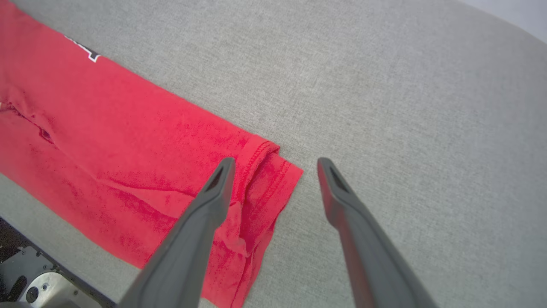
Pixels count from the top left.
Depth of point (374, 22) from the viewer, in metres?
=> ~0.241m.
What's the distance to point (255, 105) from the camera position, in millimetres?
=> ~202mm.
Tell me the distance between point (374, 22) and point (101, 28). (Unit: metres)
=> ~0.315m.
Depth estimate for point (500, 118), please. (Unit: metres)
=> ~0.211m.
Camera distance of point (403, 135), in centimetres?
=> ~19.8cm.
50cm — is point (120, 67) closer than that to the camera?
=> Yep.
